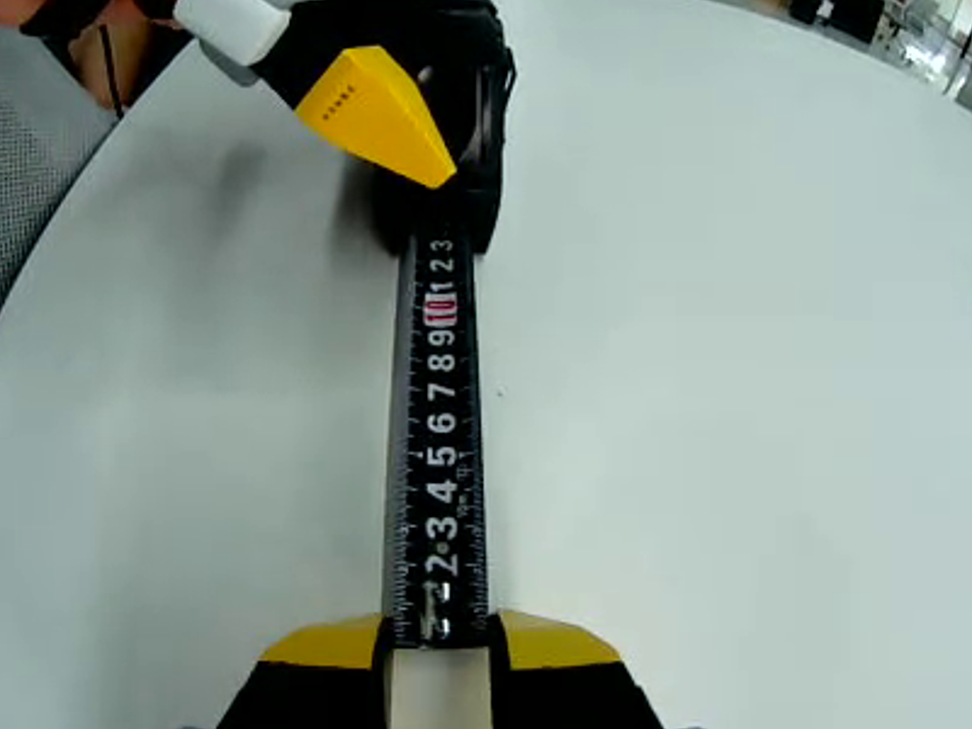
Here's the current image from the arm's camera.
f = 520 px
is the tape measure at (x=436, y=547) thinner than 0.01 meters across
no
